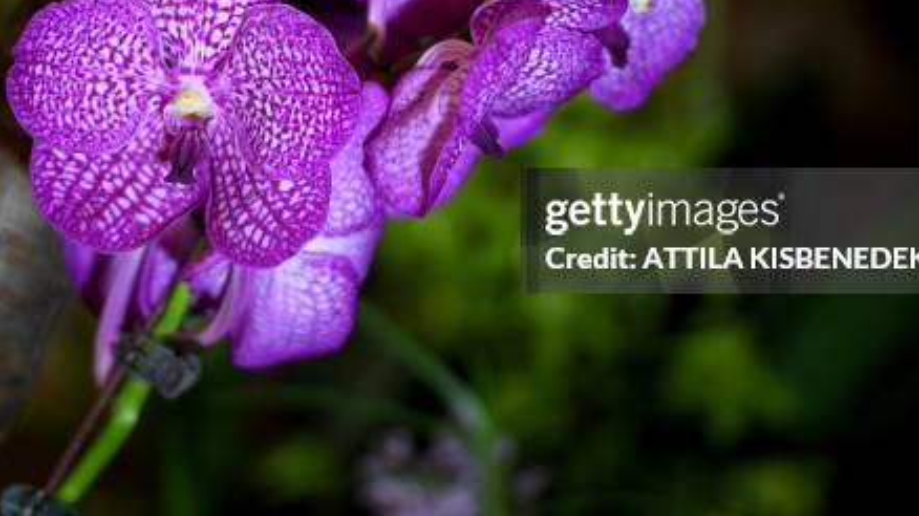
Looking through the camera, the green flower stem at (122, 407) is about 479 mm away.
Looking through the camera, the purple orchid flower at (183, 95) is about 423 mm away.
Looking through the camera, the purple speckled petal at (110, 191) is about 423 mm away.
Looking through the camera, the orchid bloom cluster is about 449 mm away.
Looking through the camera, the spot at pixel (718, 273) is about 513 mm away.
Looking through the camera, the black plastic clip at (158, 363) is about 459 mm away.
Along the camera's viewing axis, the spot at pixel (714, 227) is 516 mm out.
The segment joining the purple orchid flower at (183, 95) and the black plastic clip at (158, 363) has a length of 74 mm.
